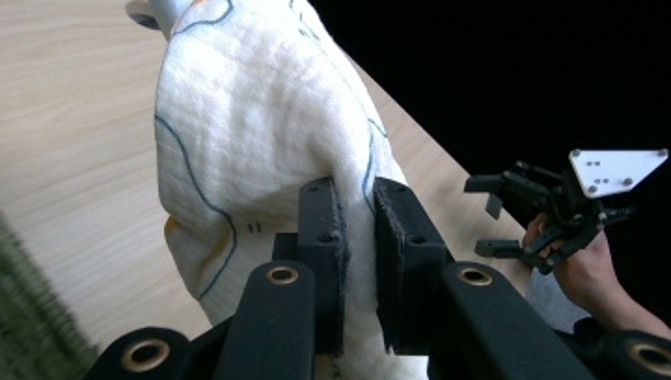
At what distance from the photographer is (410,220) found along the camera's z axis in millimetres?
86

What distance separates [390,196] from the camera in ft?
0.313

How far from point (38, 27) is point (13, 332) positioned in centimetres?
27.0

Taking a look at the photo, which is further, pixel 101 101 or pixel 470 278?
pixel 101 101

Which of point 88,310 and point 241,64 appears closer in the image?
point 241,64

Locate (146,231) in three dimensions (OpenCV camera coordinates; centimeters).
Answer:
(-13.8, 3.0, 28.6)

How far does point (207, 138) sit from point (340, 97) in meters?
0.040

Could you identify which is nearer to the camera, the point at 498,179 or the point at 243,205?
the point at 243,205

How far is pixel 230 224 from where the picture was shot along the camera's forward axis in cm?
12.6

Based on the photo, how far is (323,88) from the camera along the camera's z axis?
99 millimetres

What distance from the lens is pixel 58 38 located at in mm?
342

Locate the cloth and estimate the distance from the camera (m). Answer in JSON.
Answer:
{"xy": [258, 122], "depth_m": 0.110}

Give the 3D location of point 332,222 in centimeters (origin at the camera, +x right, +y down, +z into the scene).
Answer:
(-0.1, 0.7, 8.5)

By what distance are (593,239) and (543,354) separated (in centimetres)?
44.0

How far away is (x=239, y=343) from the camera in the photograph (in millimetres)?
55

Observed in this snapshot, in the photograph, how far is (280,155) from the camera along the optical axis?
11.0cm

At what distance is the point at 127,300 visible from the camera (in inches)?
9.95

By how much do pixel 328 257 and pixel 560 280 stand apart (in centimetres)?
46.1
